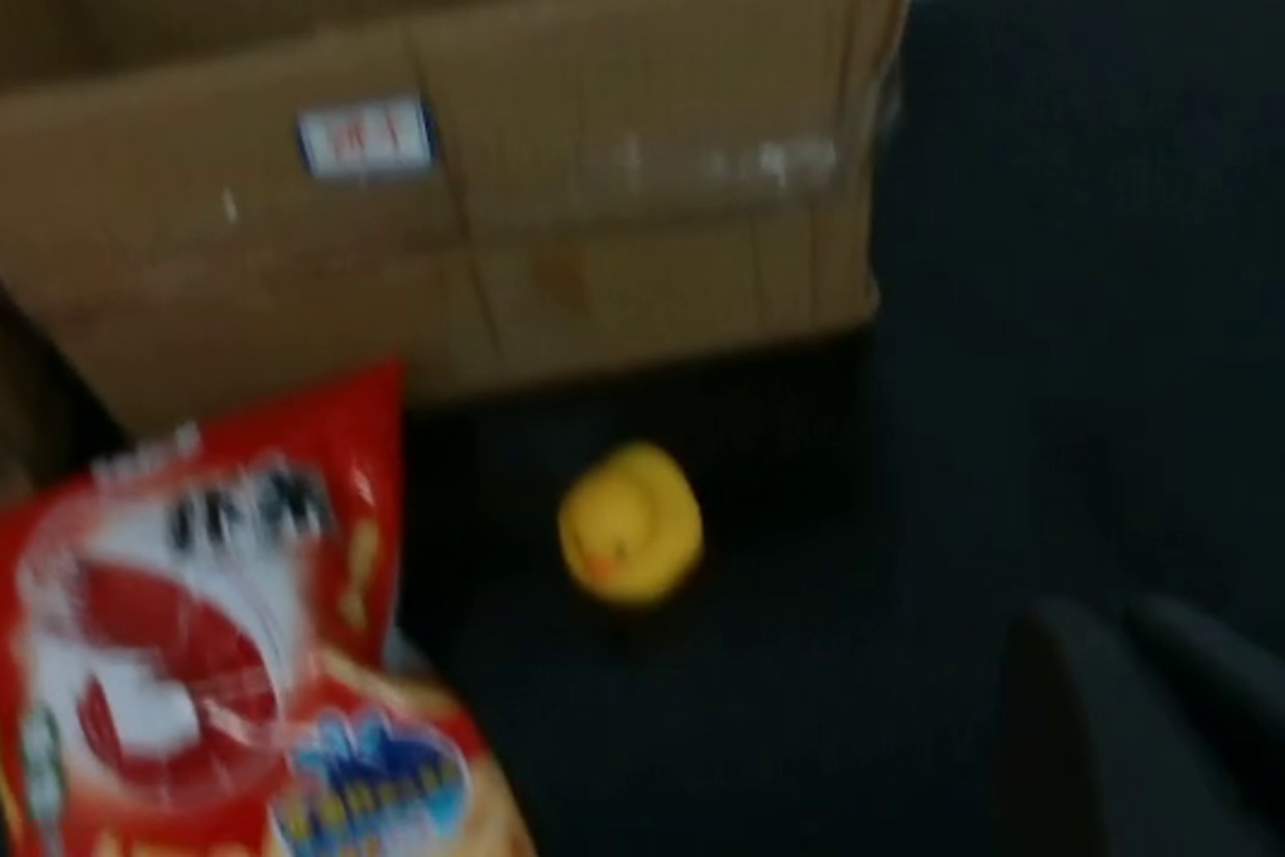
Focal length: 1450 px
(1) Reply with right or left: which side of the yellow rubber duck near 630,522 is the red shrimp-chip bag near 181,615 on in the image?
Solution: left
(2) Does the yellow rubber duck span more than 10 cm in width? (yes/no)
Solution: no
